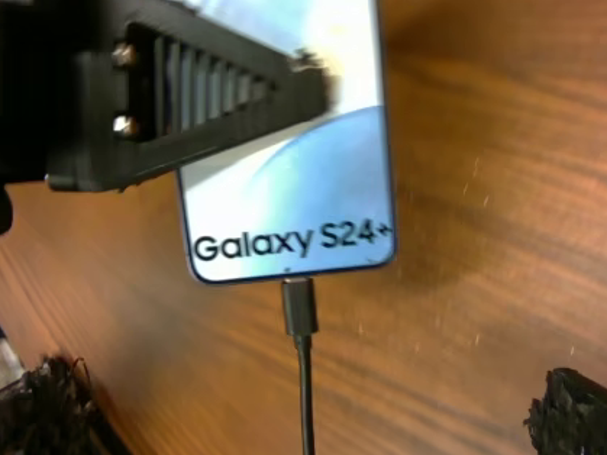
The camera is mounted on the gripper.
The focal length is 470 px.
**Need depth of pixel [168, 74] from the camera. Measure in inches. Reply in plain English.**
From where the picture was taken, pixel [168, 74] is about 5.7 in away.

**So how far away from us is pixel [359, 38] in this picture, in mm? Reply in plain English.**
The range from the camera to pixel [359, 38] is 155 mm.

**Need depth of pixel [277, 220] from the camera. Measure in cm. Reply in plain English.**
Pixel [277, 220] appears at a camera distance of 16.2 cm.

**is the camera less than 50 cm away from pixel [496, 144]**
yes

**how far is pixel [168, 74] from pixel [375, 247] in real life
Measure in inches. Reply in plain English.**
distance from pixel [375, 247] to pixel [168, 74] is roughly 3.5 in

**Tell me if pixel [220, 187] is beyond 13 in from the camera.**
no

